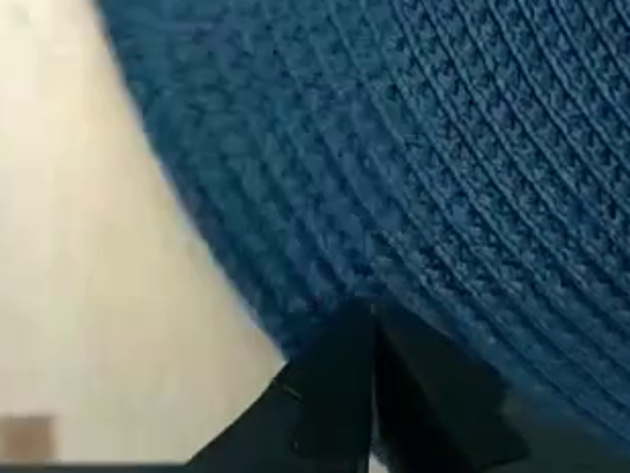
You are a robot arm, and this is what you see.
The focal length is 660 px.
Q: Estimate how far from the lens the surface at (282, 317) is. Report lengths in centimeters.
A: It's about 11.2cm away.
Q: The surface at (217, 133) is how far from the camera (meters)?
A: Maybe 0.109m.
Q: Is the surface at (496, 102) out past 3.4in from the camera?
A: yes
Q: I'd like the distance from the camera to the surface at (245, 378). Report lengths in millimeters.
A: 116mm, roughly.
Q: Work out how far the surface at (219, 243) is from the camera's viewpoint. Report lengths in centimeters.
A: Maybe 11.2cm.
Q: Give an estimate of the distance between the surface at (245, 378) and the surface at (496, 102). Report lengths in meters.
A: Best guess: 0.064m.
